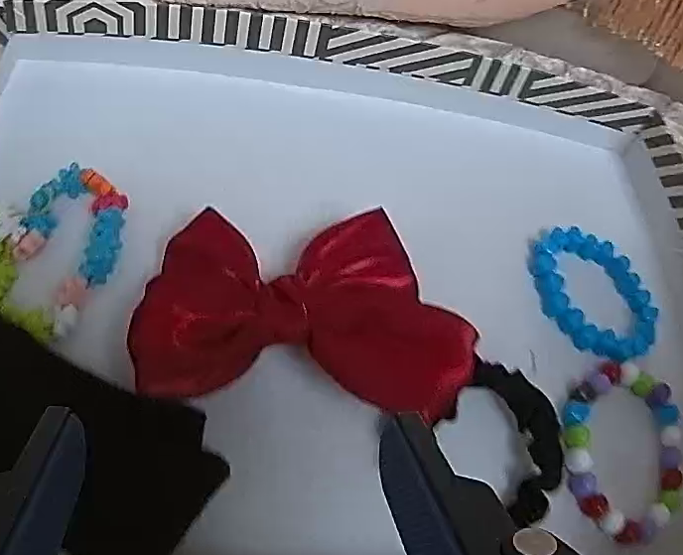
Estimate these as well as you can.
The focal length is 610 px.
Input: Camera-to-spot at <665, 546> range? Use a full sentence.
Output: In this image, the depth of the spot at <665, 546> is roughly 201 mm.
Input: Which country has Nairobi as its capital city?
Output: Nairobi is the capital city of Kenya.
Input: Can you tell how far the shallow tray seen at <318, 37> is from the camera? Use a full sentence.
Output: Along the camera's viewing axis, the shallow tray seen at <318, 37> is 257 mm out.
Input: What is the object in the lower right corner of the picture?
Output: A multicoloured beaded bracelet.
Input: Give the 3D distance separating the shallow tray seen at <318, 37> and the red satin bow seen at <303, 305>. Use a full sentence.
Output: The Euclidean distance from the shallow tray seen at <318, 37> to the red satin bow seen at <303, 305> measures 130 mm.
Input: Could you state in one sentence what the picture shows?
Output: The picture shows a collection of hair accessories and beaded bracelets laid out in a white tray, with a gripper reaching in from below.
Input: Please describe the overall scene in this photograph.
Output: A white, shallow tray with a black-and-white geometric pattern along its rim holds several accessories, including a large red bow, beaded bracelets and a black scrunched band. A black object lies at the lower left, and two dark gripper jaws extend into view from the bottom edge.
